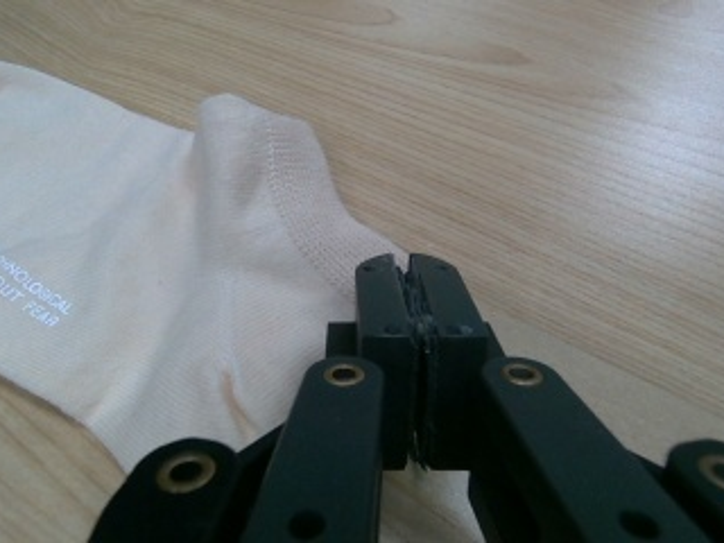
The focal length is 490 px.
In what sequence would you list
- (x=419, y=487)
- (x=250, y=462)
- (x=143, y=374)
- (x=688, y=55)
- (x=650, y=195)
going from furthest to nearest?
1. (x=688, y=55)
2. (x=650, y=195)
3. (x=143, y=374)
4. (x=419, y=487)
5. (x=250, y=462)

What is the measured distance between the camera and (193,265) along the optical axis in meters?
0.125

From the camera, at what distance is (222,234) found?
0.126 meters

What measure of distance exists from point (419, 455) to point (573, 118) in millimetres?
118

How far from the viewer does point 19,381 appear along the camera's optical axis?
0.110 m

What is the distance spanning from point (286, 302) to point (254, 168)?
38 mm

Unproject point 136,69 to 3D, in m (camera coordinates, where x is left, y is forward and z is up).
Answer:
(0.077, 0.168, 0.069)

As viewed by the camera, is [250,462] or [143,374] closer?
[250,462]

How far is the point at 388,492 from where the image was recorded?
90 millimetres

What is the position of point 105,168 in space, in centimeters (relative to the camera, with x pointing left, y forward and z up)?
(7.5, 14.3, 3.0)

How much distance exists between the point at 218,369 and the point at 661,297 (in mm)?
106

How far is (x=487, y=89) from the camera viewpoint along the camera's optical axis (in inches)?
6.25

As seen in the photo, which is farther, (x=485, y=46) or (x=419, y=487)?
(x=485, y=46)

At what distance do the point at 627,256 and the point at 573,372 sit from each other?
3.7 centimetres

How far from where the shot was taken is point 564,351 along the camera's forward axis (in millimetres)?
111

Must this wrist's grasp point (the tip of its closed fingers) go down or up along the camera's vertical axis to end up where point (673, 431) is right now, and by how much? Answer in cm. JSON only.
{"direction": "down", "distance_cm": 2.7}

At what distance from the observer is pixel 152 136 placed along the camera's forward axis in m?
0.150

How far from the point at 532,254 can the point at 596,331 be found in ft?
0.079

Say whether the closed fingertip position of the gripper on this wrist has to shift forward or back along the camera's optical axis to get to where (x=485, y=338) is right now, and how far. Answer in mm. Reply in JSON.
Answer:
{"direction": "back", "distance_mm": 39}

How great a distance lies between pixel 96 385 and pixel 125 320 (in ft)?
0.054

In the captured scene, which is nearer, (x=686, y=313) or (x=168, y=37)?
(x=686, y=313)

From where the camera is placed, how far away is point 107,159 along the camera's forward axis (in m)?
0.145

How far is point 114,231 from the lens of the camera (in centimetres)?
13.1

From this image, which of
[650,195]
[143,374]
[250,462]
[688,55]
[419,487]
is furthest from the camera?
[688,55]

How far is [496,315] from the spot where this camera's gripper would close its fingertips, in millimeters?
23

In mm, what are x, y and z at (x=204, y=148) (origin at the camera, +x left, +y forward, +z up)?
(44, 138, 35)

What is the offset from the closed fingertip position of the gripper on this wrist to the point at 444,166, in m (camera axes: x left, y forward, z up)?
(-0.015, 0.029, 0.037)
